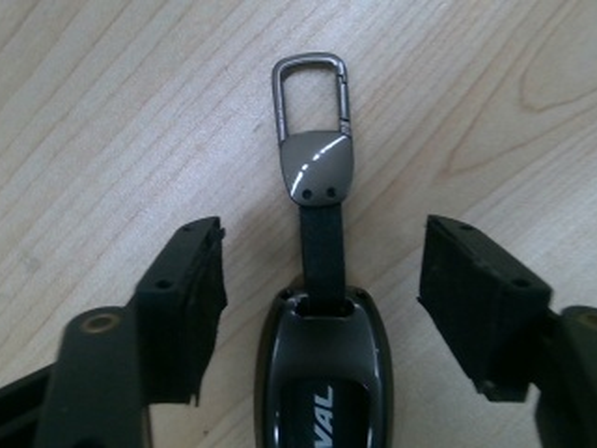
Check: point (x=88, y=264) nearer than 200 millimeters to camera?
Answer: Yes.
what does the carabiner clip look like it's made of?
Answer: Shiny grey metal
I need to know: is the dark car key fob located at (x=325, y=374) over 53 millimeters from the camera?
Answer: Yes.
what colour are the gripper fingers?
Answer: The gripper fingers are black.
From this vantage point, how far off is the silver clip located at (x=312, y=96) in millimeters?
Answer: 120
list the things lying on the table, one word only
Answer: Keychain
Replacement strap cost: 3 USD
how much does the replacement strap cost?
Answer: The replacement strap costs 3 USD.
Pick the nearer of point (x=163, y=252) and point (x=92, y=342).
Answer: point (x=92, y=342)
